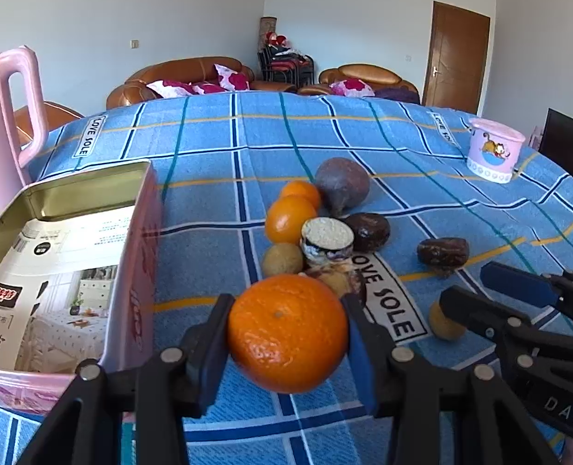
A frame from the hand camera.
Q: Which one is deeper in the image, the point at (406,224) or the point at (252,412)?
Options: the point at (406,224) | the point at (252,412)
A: the point at (406,224)
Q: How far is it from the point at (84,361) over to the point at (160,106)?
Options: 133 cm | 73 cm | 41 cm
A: 41 cm
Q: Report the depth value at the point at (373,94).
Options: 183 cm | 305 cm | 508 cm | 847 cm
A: 305 cm
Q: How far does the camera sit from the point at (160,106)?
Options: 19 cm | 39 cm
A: 39 cm
